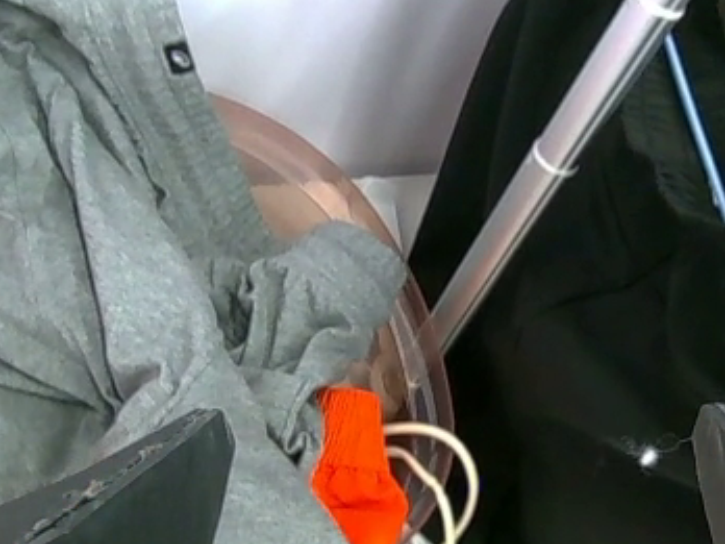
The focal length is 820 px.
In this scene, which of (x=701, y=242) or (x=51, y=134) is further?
(x=51, y=134)

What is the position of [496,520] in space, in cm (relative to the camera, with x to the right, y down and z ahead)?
(7.9, 14.5, 46.2)

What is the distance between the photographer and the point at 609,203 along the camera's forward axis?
0.357 m

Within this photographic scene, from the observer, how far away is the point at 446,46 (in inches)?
23.78

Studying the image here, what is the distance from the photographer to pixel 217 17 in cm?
53.2

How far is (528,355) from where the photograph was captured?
40.4 centimetres

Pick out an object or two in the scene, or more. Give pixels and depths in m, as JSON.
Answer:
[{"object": "black shorts", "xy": [671, 367], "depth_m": 0.319}, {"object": "translucent pink round tub", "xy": [403, 349], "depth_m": 0.499}]

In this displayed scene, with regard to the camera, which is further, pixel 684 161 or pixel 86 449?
pixel 86 449

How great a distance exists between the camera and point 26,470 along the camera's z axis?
423mm

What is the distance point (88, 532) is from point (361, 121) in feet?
1.868

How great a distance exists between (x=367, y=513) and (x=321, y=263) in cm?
14.7

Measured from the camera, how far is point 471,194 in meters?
0.512

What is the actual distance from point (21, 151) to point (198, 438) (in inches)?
14.97

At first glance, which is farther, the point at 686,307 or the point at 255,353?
the point at 255,353

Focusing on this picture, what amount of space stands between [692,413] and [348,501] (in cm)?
20.2

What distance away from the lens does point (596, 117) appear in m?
0.342

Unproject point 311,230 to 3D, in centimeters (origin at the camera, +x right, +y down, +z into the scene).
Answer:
(-3.0, -2.5, 51.3)

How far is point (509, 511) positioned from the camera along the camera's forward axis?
442 millimetres
